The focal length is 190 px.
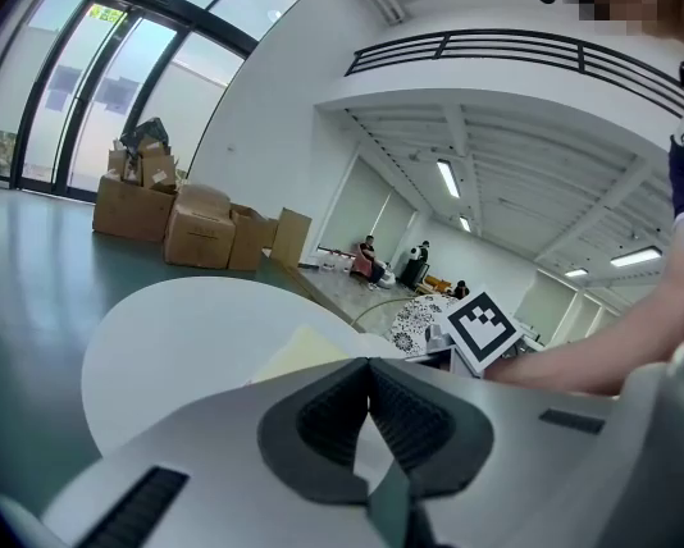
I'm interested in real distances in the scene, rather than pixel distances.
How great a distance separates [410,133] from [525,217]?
2.714m

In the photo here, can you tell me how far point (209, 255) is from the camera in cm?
160.4

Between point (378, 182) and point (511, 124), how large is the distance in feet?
9.940

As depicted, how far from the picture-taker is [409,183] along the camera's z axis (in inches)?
176.38

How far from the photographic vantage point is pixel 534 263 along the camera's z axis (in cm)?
404.3

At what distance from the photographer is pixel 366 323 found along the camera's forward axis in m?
2.796

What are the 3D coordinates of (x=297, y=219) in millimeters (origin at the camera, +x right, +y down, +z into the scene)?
(-740, -896, 3106)

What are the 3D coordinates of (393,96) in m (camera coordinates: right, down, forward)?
(0.509, -1.873, 1.530)

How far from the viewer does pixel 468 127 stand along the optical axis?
5.323ft

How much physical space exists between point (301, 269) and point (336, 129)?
252.0 cm

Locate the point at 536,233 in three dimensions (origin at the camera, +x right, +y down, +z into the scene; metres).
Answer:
(4.103, -0.822, 2.901)

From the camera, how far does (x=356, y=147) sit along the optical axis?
3.117m

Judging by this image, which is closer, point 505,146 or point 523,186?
point 505,146

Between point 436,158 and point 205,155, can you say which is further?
point 436,158

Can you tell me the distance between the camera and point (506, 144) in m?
1.483

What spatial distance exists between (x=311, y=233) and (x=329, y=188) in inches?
34.21

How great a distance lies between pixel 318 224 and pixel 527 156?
3.307 metres

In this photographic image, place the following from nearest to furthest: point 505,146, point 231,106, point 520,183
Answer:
point 505,146 < point 231,106 < point 520,183

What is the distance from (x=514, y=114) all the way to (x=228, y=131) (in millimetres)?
3163

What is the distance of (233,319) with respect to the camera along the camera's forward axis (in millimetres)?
375

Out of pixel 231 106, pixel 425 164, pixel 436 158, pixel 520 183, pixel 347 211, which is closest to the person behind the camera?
pixel 231 106

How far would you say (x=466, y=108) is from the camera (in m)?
1.358

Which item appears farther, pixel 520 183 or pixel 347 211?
pixel 347 211
